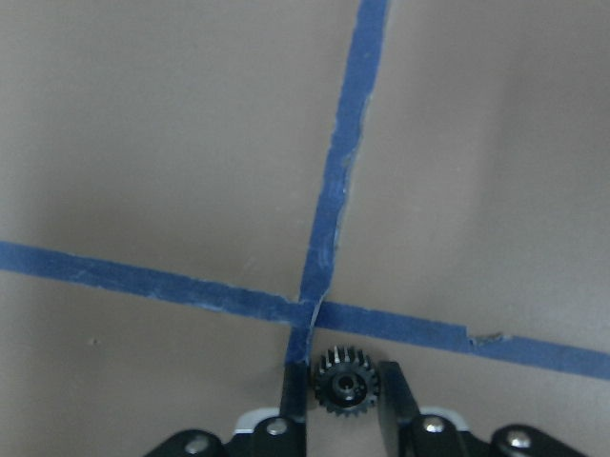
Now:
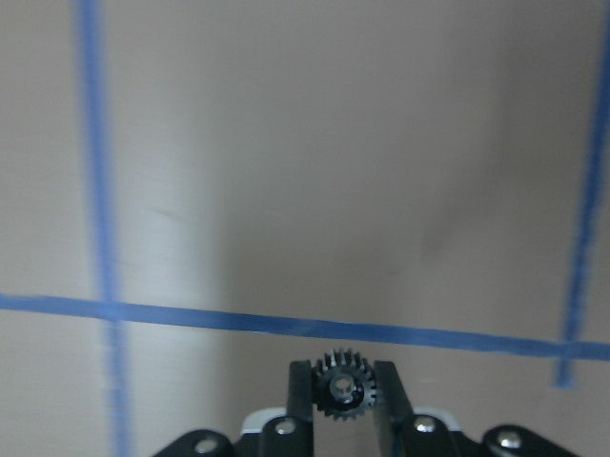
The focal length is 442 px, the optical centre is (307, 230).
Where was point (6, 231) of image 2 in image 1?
out of view
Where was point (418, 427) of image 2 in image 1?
on the gripper
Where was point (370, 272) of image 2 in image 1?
[12, 159]
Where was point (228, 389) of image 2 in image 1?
out of view
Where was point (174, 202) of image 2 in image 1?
out of view
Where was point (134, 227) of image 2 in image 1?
out of view
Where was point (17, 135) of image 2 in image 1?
out of view
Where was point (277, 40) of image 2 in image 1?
out of view
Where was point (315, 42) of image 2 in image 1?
out of view
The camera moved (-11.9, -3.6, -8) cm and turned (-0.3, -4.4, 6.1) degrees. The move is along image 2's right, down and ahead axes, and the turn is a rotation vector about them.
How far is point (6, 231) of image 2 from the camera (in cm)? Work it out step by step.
Same point in image 1: out of view, so can't triangulate
Depth ≈ 23.5 cm
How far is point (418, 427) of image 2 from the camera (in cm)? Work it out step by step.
Same point in image 1: it moves with the camera, so can't triangulate
Depth ≈ 10.9 cm
